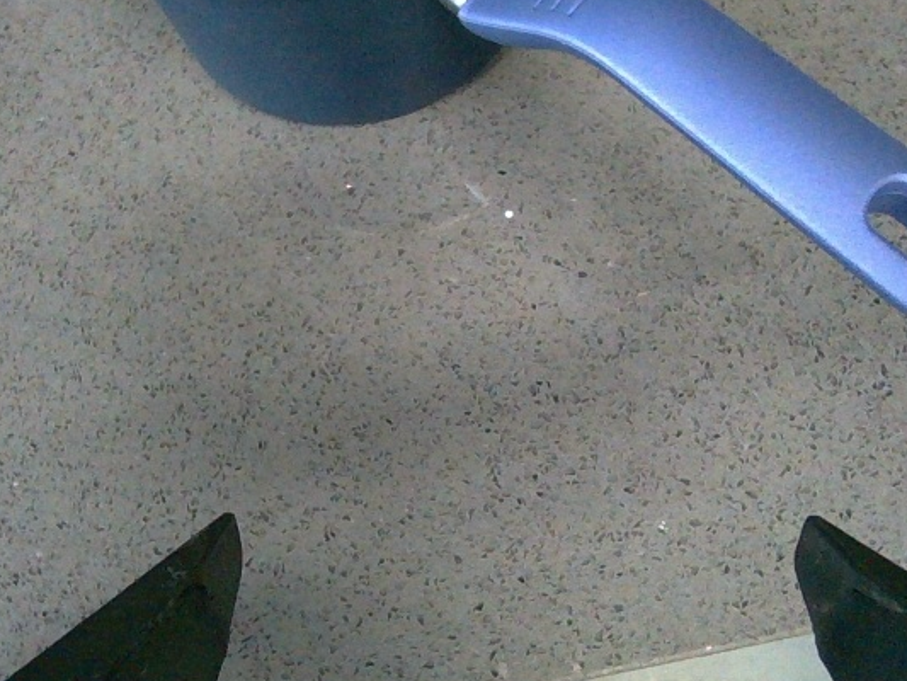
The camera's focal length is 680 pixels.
How far left/right must the TCP travel to sit in line with the long blue handle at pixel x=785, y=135? In millimeters, please. A rough figure will do. -> 72 mm to the right
Seen from my wrist camera, is the long blue handle above or below my line, and how far? In millimeters, please. A rough figure will do. -> 40 mm up
What depth does the camera see the long blue handle at? In millimeters, please. A rough figure will do. -> 161 mm
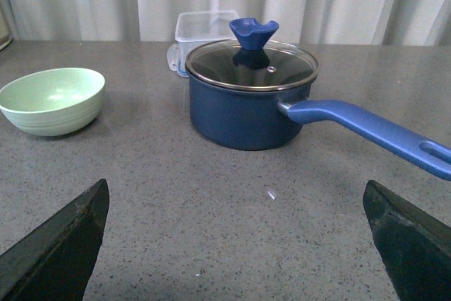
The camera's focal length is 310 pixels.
How far left/right must the TCP travel to sit in line with the long blue handle at pixel x=426, y=153? In millimeters, please. A rough figure will do. -> 158 mm to the right
What depth does the camera see the long blue handle at pixel x=426, y=153 at? In millimeters, please. A rough figure will do. -> 231 mm
